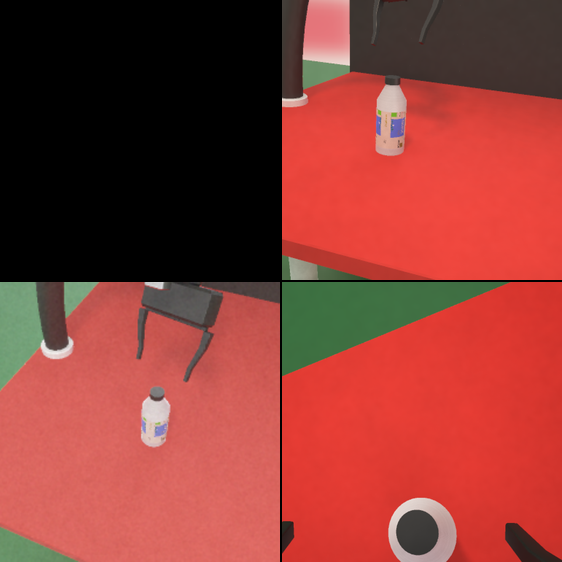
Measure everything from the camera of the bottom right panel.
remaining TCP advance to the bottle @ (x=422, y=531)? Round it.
5 centimeters

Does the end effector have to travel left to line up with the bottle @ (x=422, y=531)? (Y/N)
N

